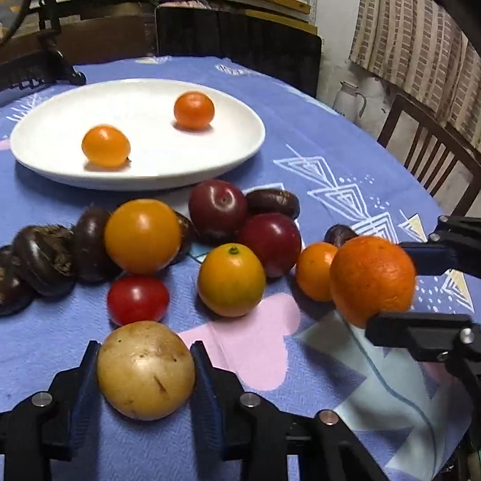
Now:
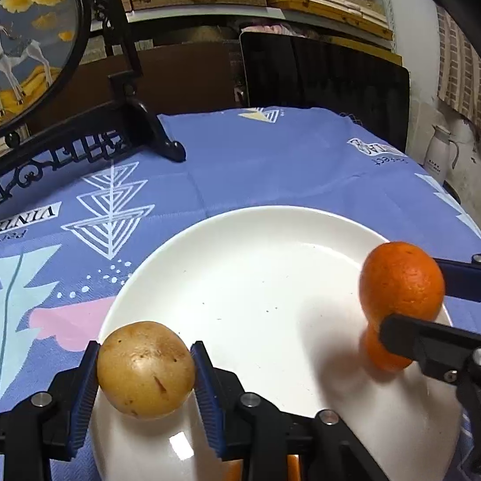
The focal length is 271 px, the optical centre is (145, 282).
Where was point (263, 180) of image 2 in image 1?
hidden
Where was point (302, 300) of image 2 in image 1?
[138, 113]
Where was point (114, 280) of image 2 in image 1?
hidden
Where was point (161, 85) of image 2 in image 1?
[83, 52]
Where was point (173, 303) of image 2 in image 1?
[61, 118]
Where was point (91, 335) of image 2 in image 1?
[14, 144]
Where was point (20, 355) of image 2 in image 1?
out of view
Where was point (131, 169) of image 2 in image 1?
[48, 91]
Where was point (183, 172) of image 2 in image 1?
[82, 88]
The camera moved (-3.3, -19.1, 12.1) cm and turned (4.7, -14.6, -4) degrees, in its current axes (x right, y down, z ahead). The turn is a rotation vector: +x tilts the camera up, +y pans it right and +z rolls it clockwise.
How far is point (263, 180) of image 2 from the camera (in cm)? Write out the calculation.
Match in image 1: hidden, so can't triangulate
Depth by eye: about 27.8 cm
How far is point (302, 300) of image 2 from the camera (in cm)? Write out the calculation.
Match in image 1: (138, 113)
Lens distortion: too large to triangulate
Depth by eye: about 16.9 cm
